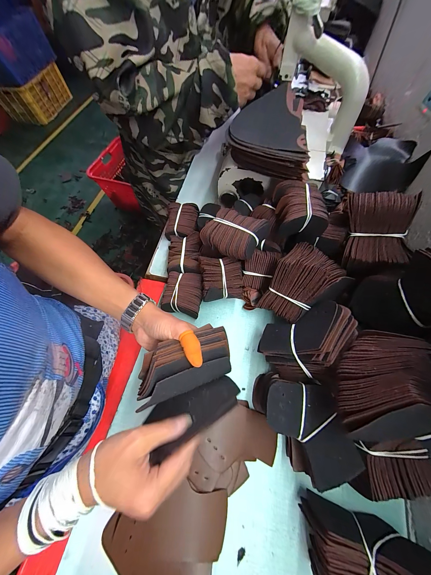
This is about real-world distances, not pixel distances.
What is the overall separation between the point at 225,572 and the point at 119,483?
259 mm

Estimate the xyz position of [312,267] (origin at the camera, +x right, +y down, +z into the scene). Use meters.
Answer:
(0.161, -0.033, 0.350)

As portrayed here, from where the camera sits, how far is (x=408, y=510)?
316mm

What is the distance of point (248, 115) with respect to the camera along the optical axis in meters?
0.434

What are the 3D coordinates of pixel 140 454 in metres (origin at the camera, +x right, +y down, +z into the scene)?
(-0.076, 0.170, 0.214)

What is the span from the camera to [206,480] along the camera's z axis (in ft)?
1.068

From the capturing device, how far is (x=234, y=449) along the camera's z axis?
13.48 inches

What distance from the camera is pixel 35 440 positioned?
0.229 m

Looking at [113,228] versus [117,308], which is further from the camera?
[113,228]

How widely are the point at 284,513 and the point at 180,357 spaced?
297 millimetres

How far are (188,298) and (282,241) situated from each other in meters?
0.218

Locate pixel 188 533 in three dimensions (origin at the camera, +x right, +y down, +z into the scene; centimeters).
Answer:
(-3.8, 34.6, 29.7)

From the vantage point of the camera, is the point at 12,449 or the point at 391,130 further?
the point at 391,130

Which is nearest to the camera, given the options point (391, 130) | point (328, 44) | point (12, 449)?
point (12, 449)

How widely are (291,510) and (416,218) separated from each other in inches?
21.93

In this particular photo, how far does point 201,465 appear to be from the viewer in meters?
0.331

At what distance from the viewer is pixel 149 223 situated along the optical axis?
1.490m

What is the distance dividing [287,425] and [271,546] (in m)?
0.183

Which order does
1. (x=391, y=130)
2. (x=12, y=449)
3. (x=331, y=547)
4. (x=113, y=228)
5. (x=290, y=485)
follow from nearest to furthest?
(x=12, y=449) < (x=331, y=547) < (x=290, y=485) < (x=391, y=130) < (x=113, y=228)

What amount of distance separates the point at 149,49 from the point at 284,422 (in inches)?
25.18

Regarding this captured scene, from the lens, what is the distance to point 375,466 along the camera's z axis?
29.2 cm

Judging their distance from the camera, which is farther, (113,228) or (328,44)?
(113,228)

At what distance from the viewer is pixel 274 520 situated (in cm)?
31.8
